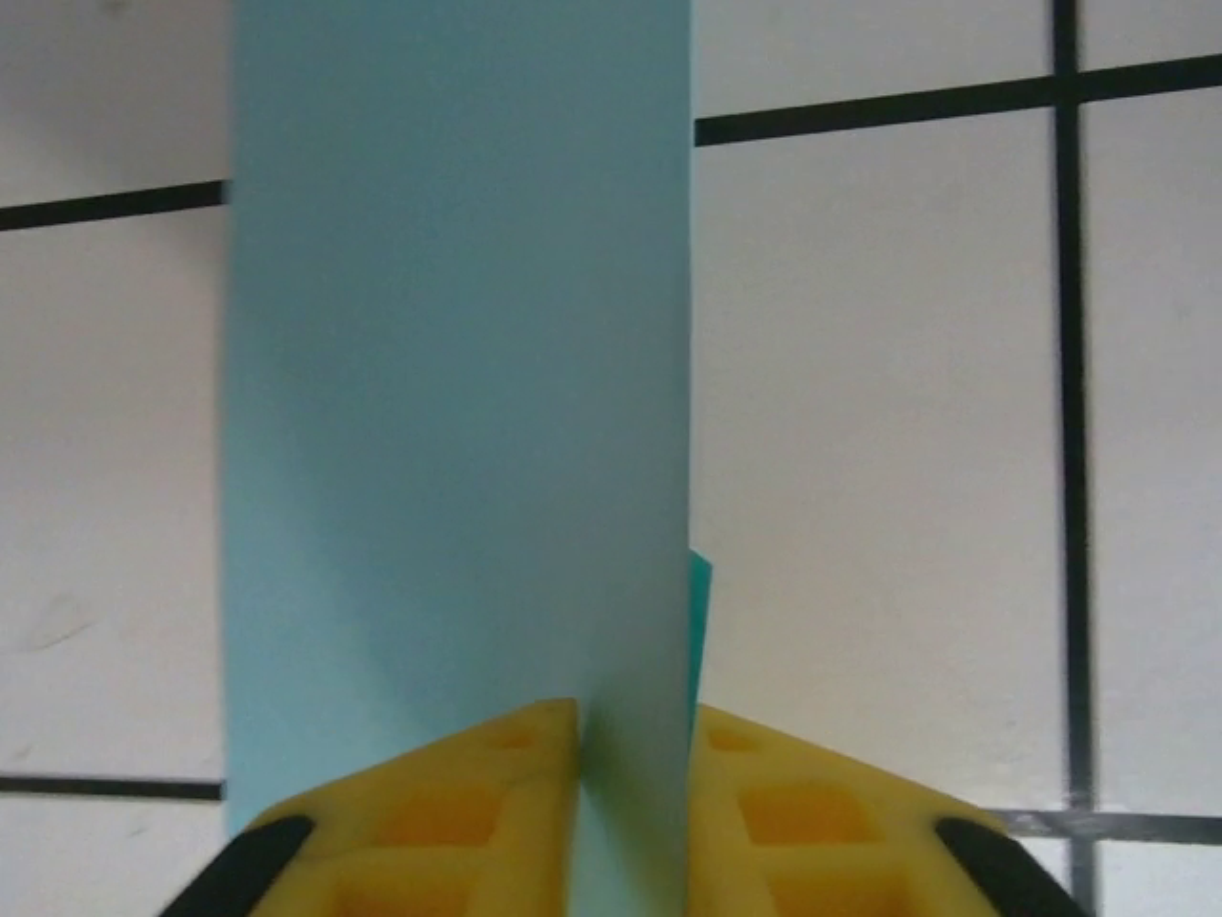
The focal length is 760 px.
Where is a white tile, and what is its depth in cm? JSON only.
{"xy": [875, 409], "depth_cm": 10.5}
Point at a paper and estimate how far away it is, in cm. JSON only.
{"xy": [455, 488], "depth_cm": 11.4}
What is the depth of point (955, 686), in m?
0.106
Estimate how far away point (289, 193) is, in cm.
11.8
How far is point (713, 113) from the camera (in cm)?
10.7
